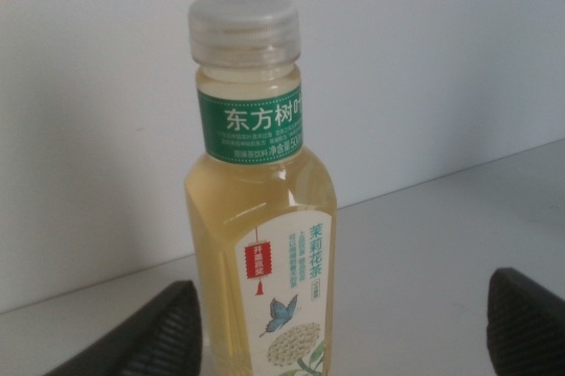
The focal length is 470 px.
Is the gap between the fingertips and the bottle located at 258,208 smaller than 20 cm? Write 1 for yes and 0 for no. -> 1
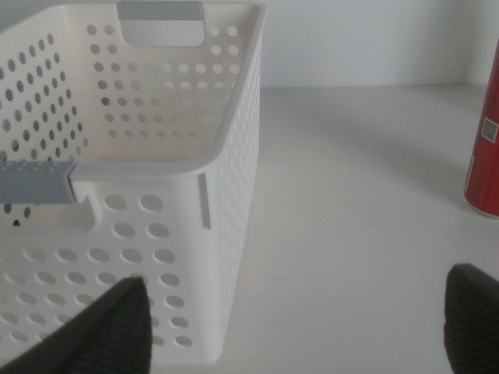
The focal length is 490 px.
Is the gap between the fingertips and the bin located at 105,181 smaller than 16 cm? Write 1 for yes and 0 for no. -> 1
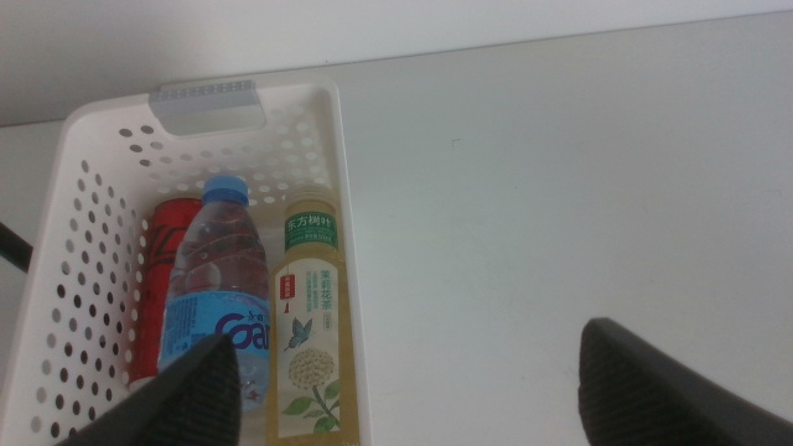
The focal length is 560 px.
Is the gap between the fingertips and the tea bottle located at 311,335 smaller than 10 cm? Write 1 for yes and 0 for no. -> 0
